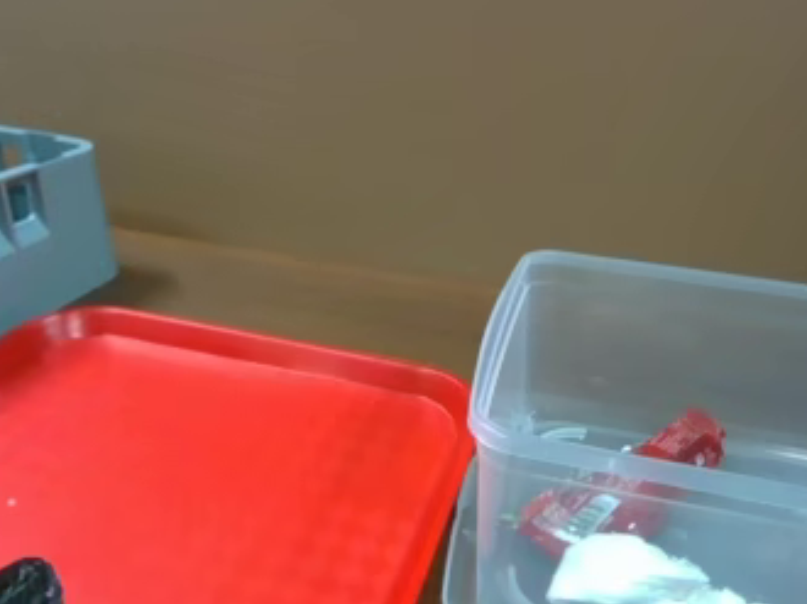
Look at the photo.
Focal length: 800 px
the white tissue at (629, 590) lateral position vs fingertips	Right 3 inches
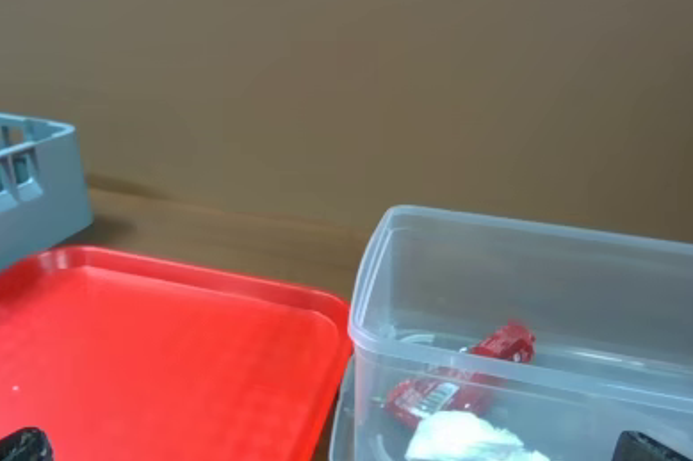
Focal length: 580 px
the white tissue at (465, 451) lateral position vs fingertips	Right 3 inches
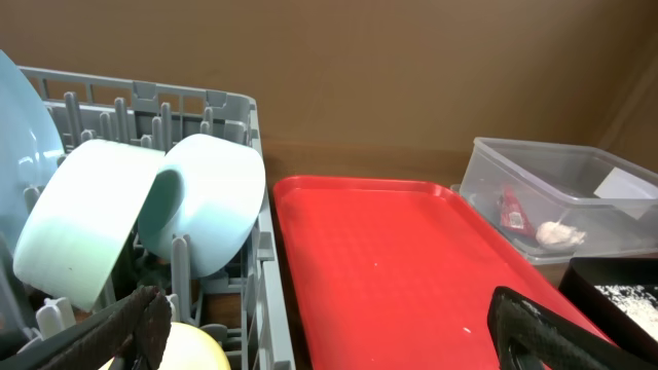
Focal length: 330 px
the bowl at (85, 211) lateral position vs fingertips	Left 5 inches
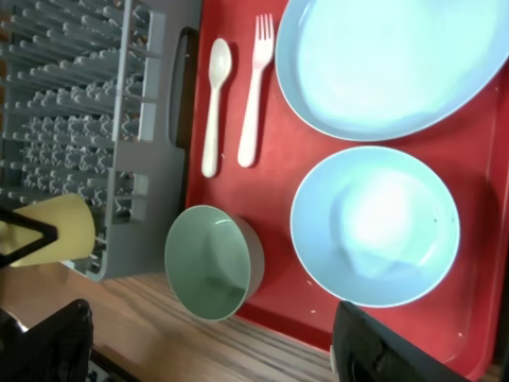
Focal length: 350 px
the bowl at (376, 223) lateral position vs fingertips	Right 5 inches
